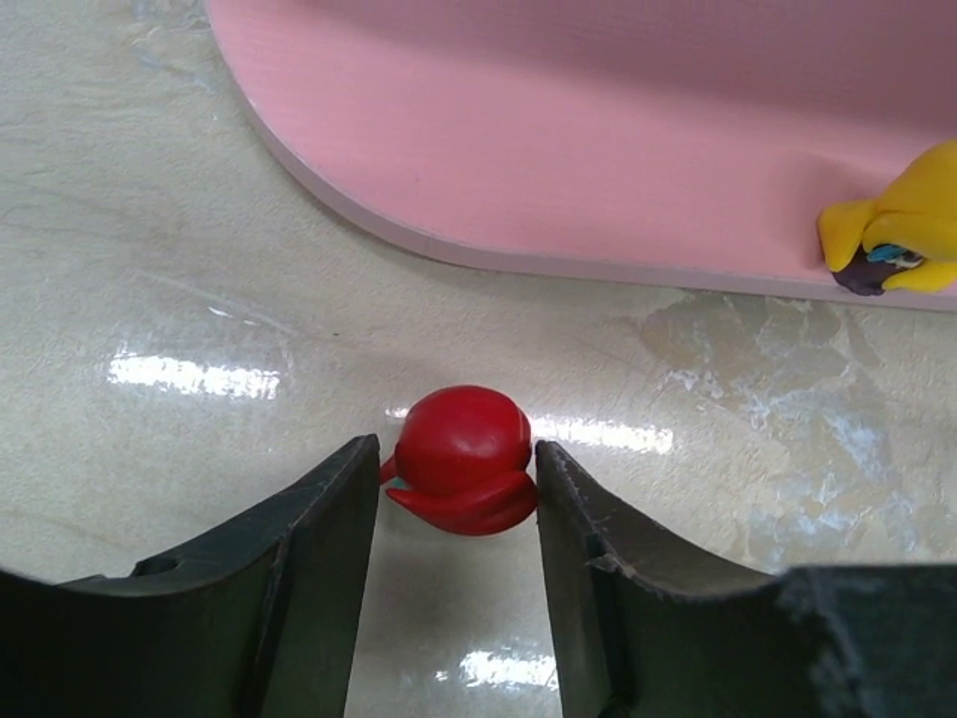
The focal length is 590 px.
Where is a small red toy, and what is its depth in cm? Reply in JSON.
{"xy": [464, 449], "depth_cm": 13.3}
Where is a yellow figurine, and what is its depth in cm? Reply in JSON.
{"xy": [891, 240], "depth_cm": 15.6}
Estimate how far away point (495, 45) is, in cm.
17.3
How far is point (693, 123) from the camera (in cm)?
18.2
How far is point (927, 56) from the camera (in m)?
0.210
